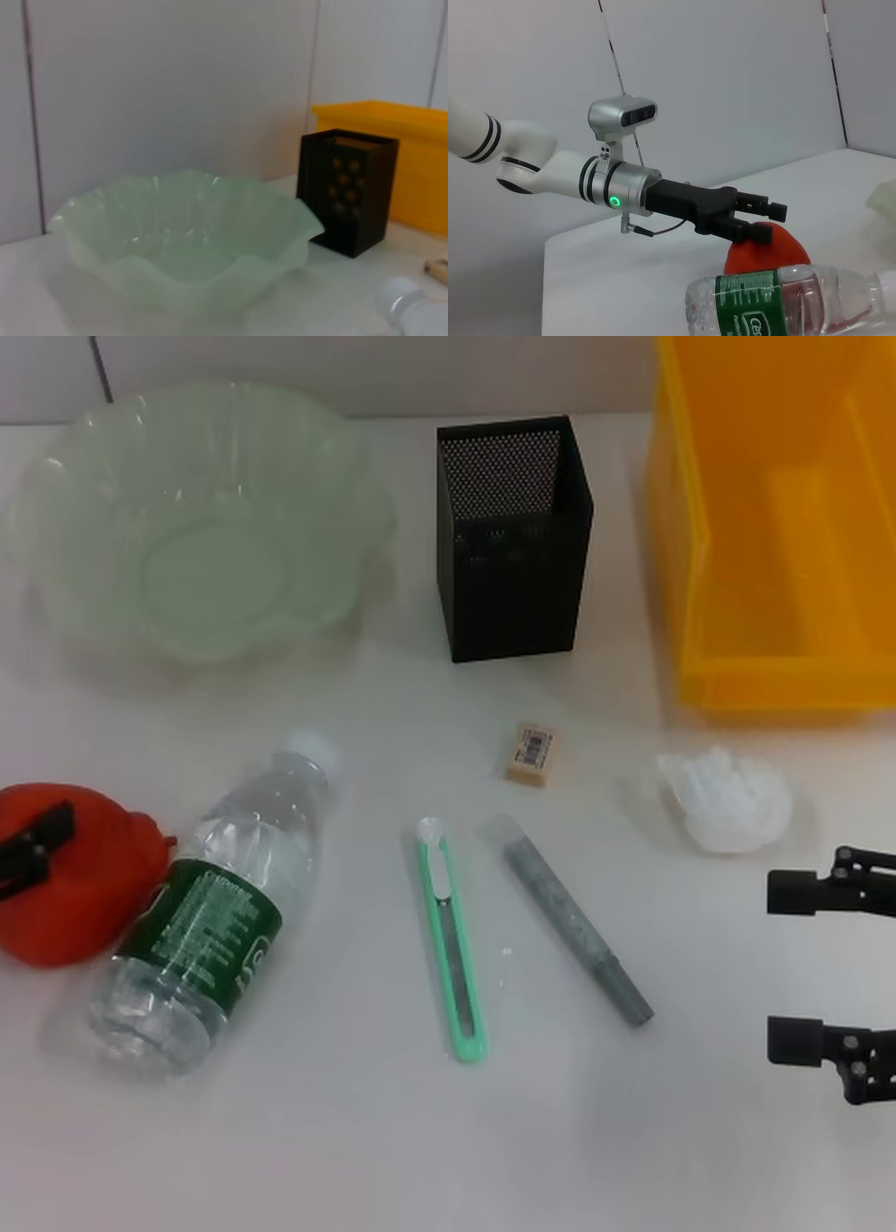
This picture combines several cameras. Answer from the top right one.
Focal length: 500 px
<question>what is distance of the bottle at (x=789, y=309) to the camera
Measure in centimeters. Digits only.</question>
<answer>40.5</answer>
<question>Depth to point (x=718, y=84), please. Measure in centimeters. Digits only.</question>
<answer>89.6</answer>
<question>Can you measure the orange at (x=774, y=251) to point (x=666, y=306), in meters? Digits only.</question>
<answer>0.131</answer>
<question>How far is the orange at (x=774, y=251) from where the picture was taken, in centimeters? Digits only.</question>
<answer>49.0</answer>
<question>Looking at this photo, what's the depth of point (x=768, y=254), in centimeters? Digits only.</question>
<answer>48.9</answer>
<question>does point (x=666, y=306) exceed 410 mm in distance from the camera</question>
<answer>yes</answer>
